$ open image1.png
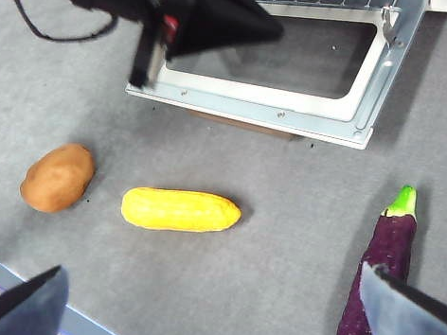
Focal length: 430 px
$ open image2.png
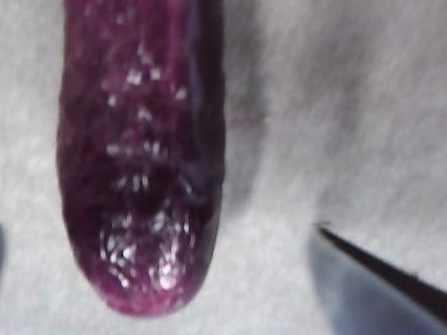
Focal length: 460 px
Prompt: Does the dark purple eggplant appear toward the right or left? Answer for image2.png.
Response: left

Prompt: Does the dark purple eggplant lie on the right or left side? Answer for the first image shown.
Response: right

